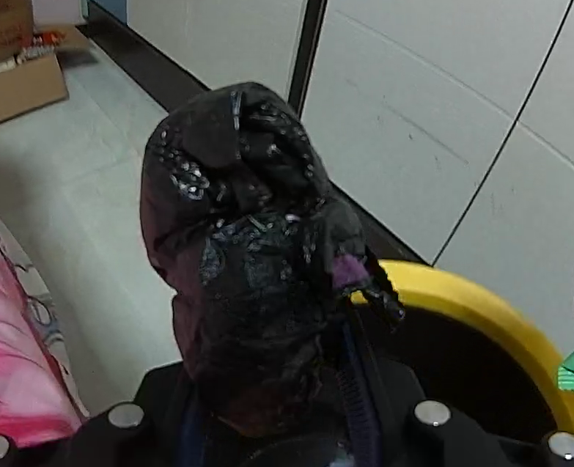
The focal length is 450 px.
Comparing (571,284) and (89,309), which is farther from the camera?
(89,309)

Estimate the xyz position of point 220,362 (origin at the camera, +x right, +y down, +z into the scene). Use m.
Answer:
(-0.013, 0.026, 0.087)

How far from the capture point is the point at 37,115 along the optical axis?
1.18 metres

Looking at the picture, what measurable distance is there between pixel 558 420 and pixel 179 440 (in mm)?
287

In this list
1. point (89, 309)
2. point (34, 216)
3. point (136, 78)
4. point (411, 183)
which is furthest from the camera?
point (136, 78)

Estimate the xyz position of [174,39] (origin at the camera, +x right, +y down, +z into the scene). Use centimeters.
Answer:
(-29.1, -50.3, 107.2)

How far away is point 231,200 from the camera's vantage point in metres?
0.09

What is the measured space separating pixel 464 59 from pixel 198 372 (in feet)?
1.94

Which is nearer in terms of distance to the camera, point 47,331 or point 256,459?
point 256,459

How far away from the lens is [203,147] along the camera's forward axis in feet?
0.30

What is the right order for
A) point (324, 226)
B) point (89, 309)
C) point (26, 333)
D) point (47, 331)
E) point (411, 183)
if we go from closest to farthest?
point (324, 226)
point (26, 333)
point (47, 331)
point (411, 183)
point (89, 309)

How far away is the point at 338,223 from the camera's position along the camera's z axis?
95mm

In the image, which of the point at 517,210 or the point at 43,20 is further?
the point at 43,20

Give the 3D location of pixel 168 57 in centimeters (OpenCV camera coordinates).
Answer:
(-32.6, -48.4, 114.5)

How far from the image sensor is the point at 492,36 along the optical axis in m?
0.50

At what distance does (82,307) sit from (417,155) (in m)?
0.68

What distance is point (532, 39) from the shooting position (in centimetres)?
46.2

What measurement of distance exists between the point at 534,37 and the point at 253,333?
553mm

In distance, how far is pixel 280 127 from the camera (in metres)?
0.09

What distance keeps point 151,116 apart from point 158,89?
0.277 ft

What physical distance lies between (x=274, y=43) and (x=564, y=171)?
573 mm

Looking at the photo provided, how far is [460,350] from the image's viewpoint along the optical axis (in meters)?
0.31

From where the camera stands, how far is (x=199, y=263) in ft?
0.28
